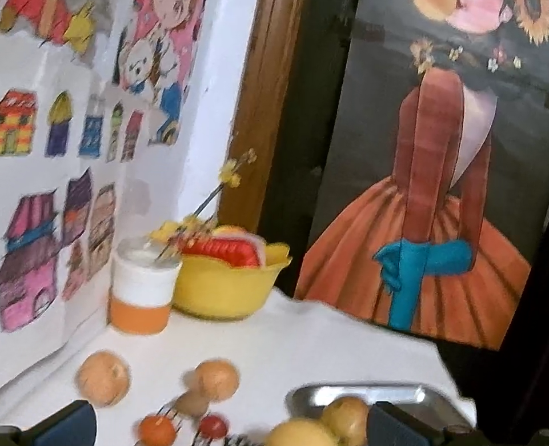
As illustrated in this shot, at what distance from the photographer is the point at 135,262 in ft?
1.558

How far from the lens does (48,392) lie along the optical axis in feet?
1.072

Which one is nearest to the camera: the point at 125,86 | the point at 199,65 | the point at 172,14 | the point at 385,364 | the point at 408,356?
the point at 125,86

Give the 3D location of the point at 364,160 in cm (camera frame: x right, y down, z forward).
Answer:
(20.5, -14.6, 94.5)

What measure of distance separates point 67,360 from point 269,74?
55.8cm

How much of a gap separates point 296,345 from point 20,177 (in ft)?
1.414

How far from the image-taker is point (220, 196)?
752 mm

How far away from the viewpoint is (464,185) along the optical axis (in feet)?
3.101

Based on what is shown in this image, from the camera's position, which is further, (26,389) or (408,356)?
(408,356)

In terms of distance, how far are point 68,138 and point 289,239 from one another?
70.3 cm

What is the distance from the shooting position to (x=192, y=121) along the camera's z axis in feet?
2.352

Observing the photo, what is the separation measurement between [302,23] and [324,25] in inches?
6.45

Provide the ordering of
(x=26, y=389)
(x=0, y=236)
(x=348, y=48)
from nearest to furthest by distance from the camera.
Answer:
(x=0, y=236), (x=26, y=389), (x=348, y=48)

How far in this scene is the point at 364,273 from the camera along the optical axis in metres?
0.987

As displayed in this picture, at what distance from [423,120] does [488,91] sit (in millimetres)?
201

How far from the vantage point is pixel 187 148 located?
2.367 feet

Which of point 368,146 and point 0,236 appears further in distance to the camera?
point 368,146

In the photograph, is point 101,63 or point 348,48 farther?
point 348,48

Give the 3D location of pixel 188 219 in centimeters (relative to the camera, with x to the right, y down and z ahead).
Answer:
(-10.7, -0.6, 52.6)

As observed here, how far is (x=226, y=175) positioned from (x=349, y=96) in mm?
493

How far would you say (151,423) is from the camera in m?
0.303

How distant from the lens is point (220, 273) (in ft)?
1.769

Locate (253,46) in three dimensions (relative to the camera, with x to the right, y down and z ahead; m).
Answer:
(-0.030, -0.316, 0.707)
